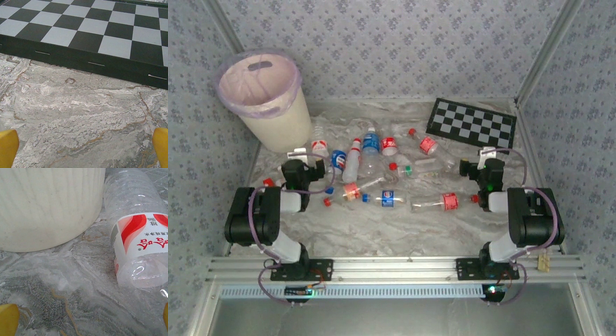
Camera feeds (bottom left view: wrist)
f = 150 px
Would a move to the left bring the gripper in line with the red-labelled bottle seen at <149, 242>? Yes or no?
No

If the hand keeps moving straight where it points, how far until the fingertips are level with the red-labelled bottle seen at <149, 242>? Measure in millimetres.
39 millimetres

